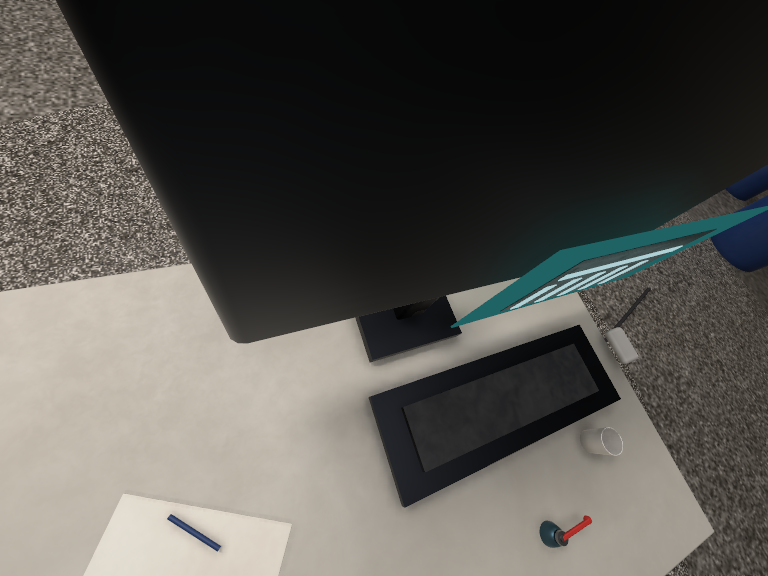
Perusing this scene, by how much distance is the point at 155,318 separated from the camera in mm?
935

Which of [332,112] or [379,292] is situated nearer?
[332,112]

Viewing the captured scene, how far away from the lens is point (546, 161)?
35.3 centimetres

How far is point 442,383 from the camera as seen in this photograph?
41.33 inches

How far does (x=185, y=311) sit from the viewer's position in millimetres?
964

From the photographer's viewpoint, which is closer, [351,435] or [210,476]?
[210,476]

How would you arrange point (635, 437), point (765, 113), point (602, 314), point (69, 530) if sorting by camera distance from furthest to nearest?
point (602, 314), point (635, 437), point (69, 530), point (765, 113)

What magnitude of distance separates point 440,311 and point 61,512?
1092 millimetres

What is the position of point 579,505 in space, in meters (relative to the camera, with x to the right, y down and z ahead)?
(0.624, 0.694, 1.041)

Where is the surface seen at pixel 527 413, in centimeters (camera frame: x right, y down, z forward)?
(46.8, 41.0, 106.4)

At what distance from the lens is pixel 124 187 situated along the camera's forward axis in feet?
6.191

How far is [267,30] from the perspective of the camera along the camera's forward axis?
0.157m

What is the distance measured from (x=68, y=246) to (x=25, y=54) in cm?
148.8

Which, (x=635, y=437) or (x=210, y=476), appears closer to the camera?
(x=210, y=476)

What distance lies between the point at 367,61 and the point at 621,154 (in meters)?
0.365

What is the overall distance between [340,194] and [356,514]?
900 millimetres

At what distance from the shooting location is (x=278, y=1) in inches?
5.83

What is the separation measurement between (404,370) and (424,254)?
672 millimetres

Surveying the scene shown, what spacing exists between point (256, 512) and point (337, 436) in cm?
25.9

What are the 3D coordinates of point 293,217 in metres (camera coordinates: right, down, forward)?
(-0.082, -0.064, 0.296)

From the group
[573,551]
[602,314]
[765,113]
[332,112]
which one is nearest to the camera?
[332,112]

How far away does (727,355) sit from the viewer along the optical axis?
267.8 centimetres

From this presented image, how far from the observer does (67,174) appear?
1829 mm
